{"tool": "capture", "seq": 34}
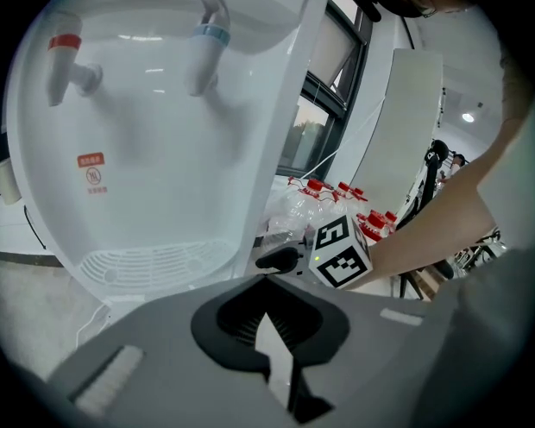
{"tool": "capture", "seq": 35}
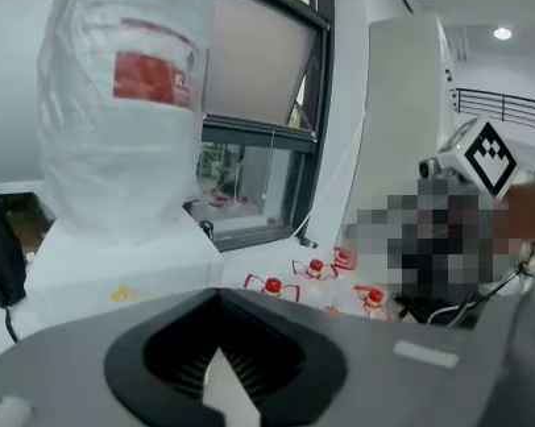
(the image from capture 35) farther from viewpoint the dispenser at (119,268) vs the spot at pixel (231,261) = the spot at pixel (231,261)
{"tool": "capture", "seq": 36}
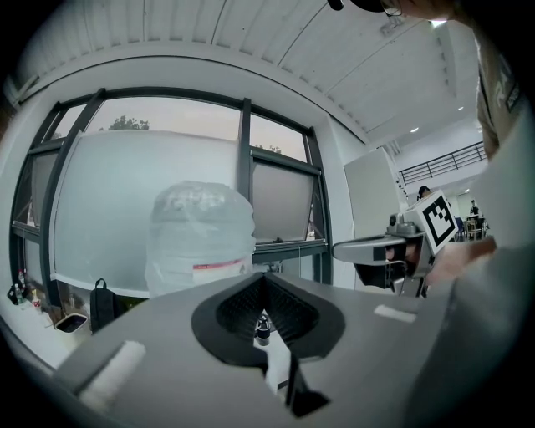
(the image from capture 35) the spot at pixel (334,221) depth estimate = 1323 mm
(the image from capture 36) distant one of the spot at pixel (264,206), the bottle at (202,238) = the spot at pixel (264,206)
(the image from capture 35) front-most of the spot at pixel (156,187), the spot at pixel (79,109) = the spot at pixel (79,109)
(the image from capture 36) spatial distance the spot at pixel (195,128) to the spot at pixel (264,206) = 912 mm
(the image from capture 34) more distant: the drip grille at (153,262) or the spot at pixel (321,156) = the spot at pixel (321,156)
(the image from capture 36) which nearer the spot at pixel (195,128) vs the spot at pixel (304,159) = the spot at pixel (195,128)
